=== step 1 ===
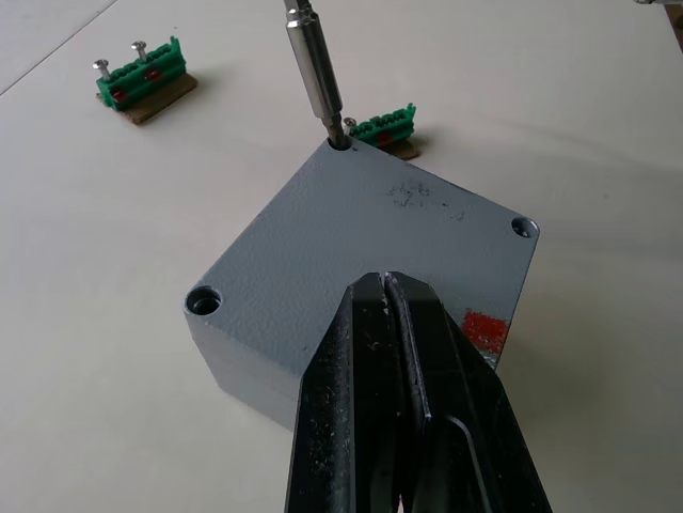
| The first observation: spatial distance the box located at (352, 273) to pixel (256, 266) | 25 millimeters |
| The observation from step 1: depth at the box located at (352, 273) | 109 millimeters |
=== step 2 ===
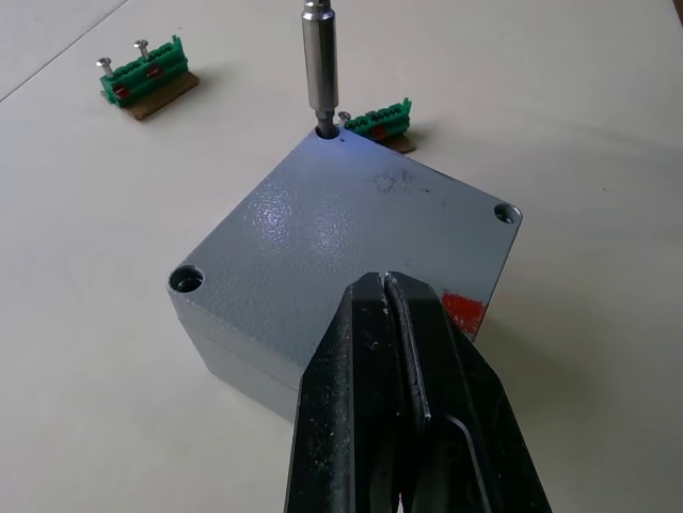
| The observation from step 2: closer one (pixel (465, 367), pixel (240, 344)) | Pixel (465, 367) |
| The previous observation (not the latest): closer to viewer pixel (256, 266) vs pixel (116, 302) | Pixel (256, 266) |
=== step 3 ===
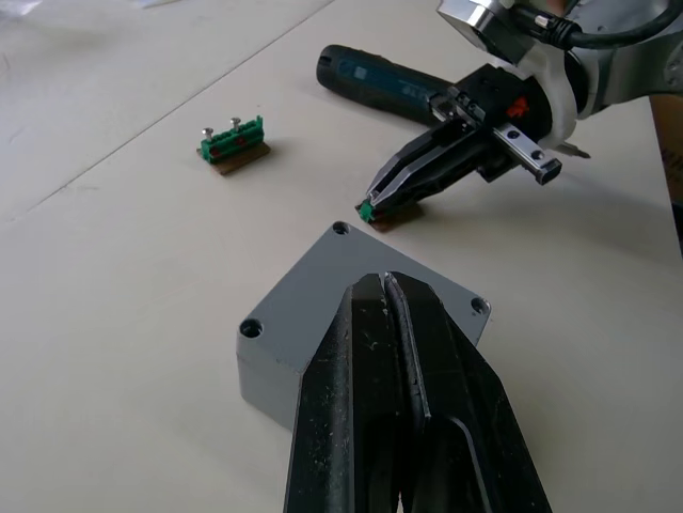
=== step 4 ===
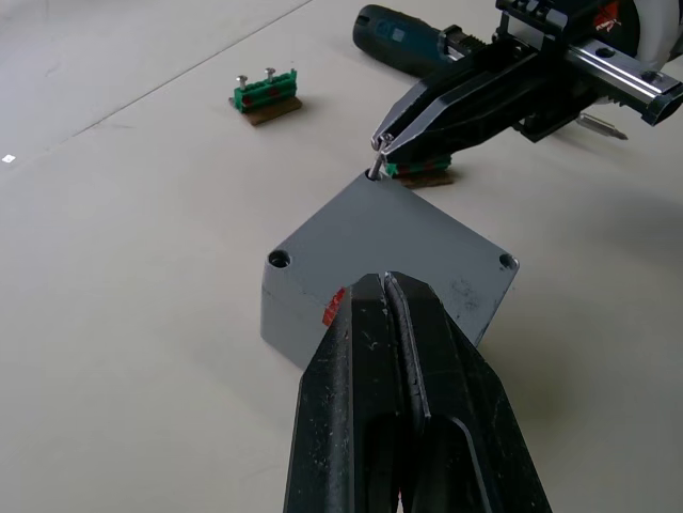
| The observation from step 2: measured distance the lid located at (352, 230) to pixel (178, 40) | 175 millimeters |
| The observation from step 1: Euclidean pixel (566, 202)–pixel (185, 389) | 194 millimeters |
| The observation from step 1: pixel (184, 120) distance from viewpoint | 214 millimeters |
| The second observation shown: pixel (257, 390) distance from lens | 130 millimeters |
